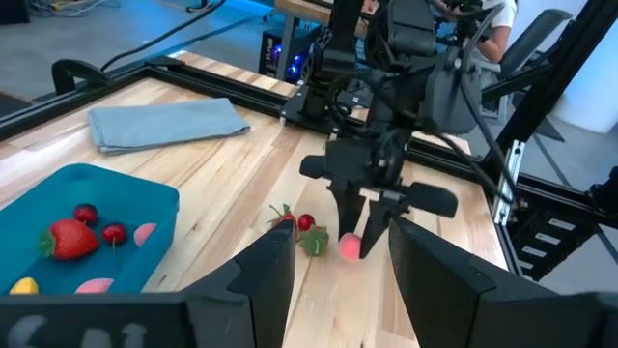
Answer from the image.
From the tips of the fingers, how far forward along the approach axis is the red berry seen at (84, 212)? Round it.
approximately 8 in
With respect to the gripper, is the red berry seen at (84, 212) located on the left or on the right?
left
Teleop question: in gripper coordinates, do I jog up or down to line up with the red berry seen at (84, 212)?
down
